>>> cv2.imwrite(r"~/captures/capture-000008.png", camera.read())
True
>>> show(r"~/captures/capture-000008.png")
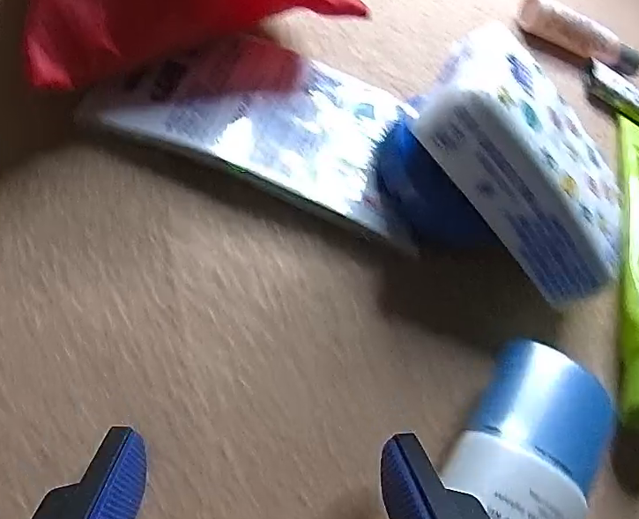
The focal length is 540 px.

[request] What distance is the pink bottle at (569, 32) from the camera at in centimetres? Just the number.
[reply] 22.5
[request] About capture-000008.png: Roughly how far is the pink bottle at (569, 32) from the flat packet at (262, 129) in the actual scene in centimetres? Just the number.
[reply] 17.0
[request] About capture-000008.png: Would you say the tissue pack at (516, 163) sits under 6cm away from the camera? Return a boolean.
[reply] False
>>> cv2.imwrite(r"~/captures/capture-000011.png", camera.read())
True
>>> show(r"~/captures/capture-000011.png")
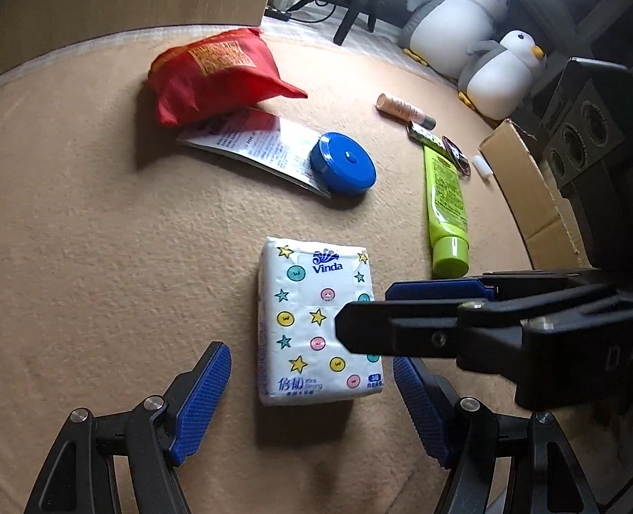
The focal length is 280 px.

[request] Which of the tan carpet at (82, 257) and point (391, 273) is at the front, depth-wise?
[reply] tan carpet at (82, 257)
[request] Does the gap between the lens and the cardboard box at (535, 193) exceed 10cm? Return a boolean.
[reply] True
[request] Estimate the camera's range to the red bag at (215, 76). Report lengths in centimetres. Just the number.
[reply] 13.8
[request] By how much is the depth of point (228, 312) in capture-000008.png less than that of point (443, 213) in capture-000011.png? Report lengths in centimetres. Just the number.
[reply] 6.2
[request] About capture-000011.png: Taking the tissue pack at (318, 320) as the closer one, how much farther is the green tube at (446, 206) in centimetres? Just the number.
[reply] 9.5
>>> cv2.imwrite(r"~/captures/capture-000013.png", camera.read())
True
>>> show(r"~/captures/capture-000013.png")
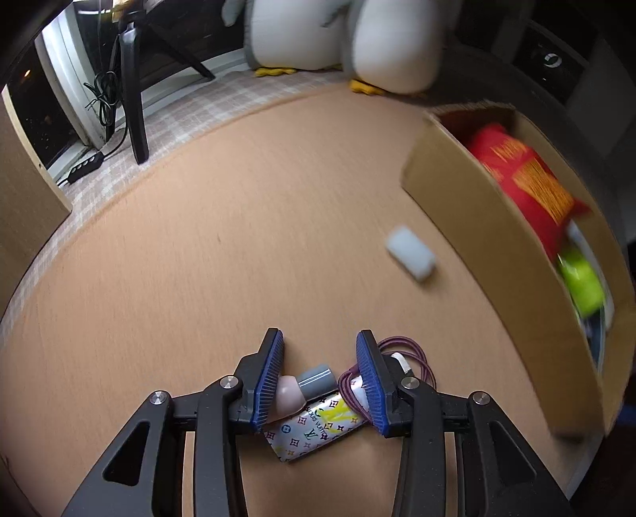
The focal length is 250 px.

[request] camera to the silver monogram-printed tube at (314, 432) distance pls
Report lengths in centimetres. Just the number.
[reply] 9.8
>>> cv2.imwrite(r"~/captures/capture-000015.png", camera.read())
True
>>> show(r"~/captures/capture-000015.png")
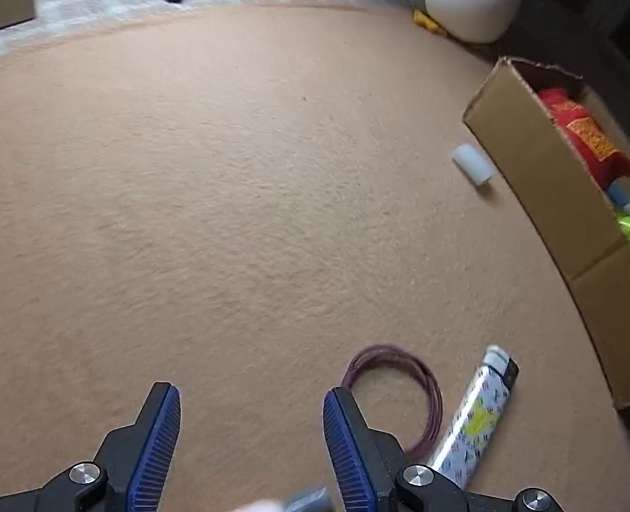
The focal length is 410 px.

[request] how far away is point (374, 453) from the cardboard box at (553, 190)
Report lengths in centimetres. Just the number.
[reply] 23.6
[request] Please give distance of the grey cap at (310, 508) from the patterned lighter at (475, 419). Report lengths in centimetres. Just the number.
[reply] 8.8
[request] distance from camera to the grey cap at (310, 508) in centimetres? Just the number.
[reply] 12.6
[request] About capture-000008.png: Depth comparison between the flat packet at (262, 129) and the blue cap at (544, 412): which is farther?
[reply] flat packet
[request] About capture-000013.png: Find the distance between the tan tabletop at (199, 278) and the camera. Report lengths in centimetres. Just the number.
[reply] 13.8
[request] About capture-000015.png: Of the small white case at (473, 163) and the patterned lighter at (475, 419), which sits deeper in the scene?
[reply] small white case
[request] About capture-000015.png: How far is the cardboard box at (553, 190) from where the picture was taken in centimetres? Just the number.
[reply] 24.7
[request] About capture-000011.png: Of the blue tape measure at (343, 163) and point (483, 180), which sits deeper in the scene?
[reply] point (483, 180)
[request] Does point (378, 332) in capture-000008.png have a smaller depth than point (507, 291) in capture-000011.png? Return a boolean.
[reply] False
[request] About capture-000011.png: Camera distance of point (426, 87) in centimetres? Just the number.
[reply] 35.8
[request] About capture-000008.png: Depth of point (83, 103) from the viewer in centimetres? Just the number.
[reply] 14.8
